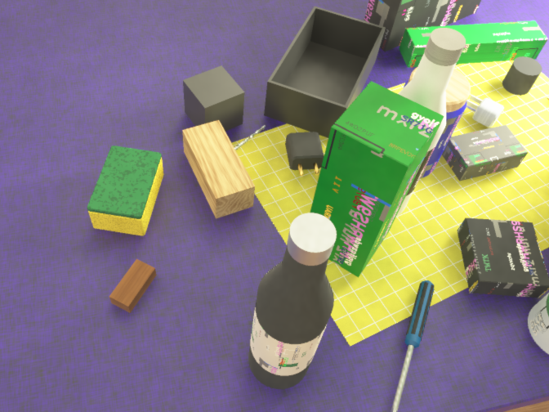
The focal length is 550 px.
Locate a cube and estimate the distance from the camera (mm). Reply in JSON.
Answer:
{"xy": [214, 99], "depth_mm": 664}

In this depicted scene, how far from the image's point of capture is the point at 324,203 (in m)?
0.547

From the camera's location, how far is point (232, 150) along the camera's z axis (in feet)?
2.105

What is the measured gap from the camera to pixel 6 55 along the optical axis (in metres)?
0.759

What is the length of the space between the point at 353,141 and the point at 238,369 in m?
0.245

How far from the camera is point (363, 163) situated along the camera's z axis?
47.6cm

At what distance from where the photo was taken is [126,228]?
23.58 inches

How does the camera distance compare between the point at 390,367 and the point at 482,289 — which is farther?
the point at 482,289

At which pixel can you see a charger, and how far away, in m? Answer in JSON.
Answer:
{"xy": [484, 110], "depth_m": 0.737}

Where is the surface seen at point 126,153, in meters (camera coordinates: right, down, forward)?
(-0.170, -0.060, 0.624)

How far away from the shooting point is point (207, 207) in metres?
0.640

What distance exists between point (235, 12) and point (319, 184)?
1.448ft

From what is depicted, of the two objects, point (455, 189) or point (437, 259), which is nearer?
point (437, 259)

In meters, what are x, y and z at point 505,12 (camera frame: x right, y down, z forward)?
(0.370, -0.310, 0.910)

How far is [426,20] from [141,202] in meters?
0.519

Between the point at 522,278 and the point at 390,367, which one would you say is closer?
the point at 390,367

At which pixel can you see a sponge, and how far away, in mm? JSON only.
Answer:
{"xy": [126, 190], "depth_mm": 594}

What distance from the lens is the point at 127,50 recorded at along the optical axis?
2.577 ft

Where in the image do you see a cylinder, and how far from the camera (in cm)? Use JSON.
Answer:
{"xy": [522, 75], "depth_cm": 77.0}

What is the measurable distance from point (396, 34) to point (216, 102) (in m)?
0.314

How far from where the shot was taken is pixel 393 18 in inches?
30.85
